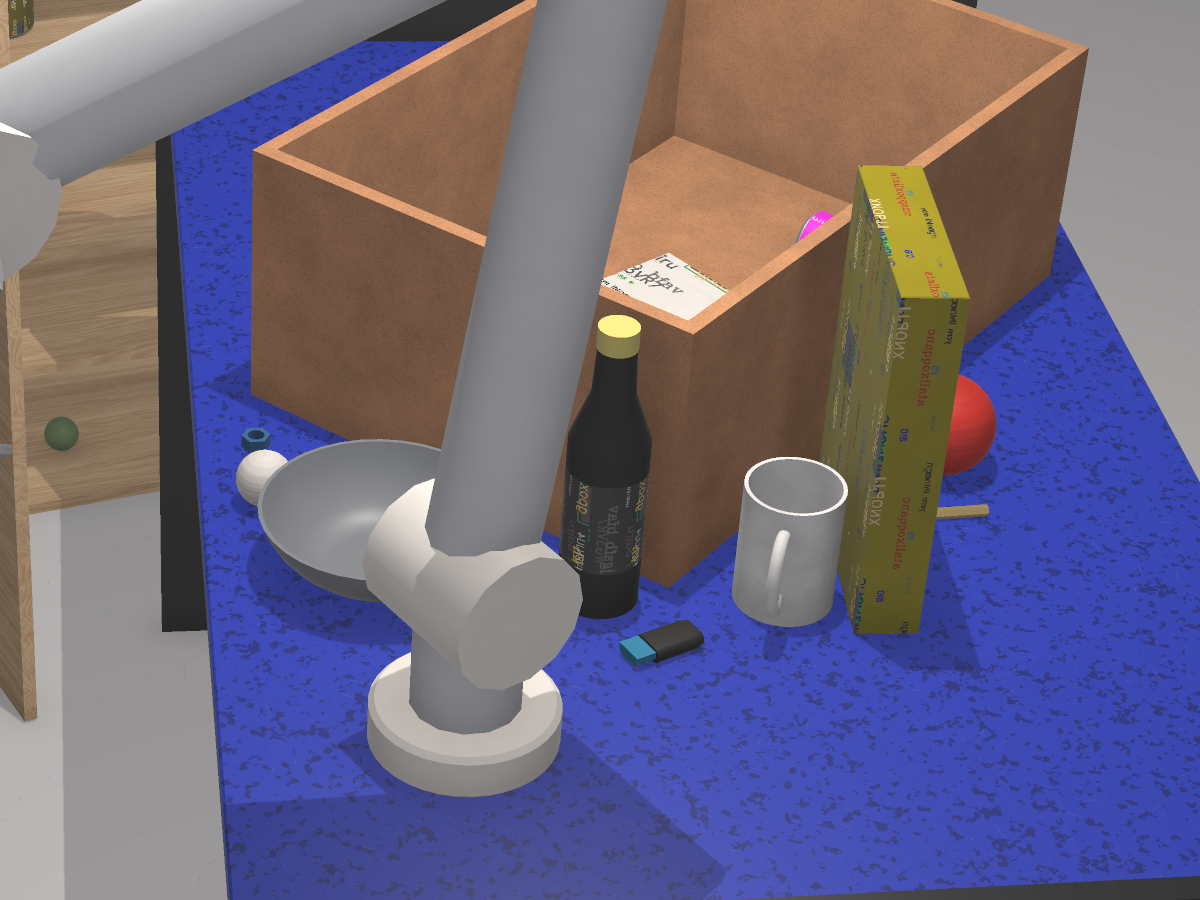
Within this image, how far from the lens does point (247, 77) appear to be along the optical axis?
71.11 inches

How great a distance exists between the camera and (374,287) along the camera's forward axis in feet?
7.675

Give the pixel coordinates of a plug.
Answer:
(662, 643)

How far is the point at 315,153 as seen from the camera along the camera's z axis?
7.874ft

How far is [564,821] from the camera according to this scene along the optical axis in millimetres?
2070

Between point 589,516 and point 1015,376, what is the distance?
0.517m

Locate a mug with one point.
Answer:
(789, 541)

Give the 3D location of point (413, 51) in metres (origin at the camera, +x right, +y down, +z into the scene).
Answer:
(-0.179, -0.383, 2.992)

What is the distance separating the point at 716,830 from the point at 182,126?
601 millimetres

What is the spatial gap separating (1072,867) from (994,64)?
0.834 meters

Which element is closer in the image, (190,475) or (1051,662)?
(1051,662)

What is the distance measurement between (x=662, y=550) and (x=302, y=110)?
77.8cm

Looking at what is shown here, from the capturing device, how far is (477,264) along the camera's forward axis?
2266mm

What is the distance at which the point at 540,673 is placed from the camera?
214.4 cm

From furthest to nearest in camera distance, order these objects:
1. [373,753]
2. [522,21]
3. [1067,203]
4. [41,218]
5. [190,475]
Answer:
[1067,203] > [190,475] > [522,21] > [373,753] > [41,218]

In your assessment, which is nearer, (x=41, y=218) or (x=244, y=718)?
(x=41, y=218)

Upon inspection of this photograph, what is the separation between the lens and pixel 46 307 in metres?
3.523

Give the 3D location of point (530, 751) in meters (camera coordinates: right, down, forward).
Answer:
(-0.046, 0.201, 2.080)

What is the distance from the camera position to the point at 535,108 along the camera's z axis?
1.880 metres
